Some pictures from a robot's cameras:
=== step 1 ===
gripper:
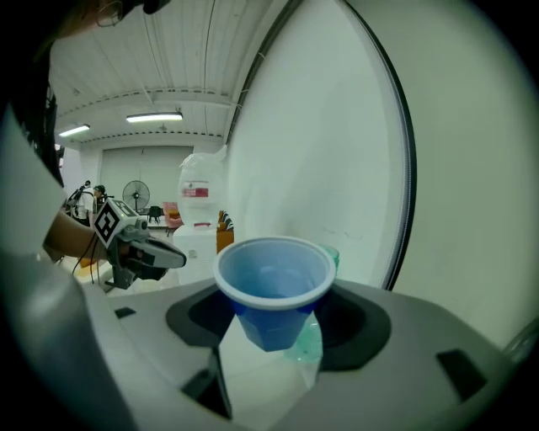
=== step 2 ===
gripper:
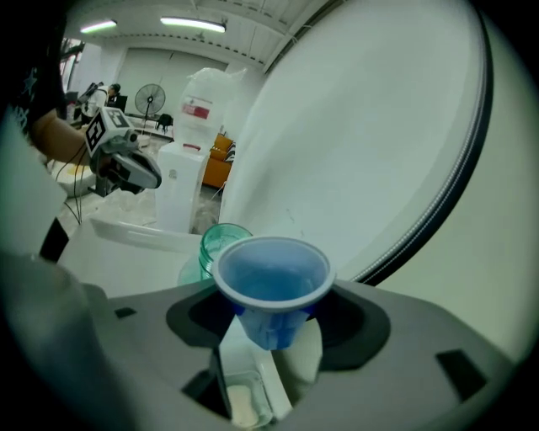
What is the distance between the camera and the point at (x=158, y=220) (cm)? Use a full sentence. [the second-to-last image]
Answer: From where the picture was taken, the point at (x=158, y=220) is about 310.3 cm away.
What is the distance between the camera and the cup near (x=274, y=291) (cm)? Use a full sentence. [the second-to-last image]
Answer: Relative to the camera, the cup near (x=274, y=291) sits at a depth of 11.6 cm.
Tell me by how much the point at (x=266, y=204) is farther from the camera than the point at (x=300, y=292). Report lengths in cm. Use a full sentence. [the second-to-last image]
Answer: The depth gap between the point at (x=300, y=292) and the farther point at (x=266, y=204) is 59.3 cm.
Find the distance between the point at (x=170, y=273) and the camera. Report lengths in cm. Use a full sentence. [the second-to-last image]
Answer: The camera sees the point at (x=170, y=273) at a depth of 139.8 cm.
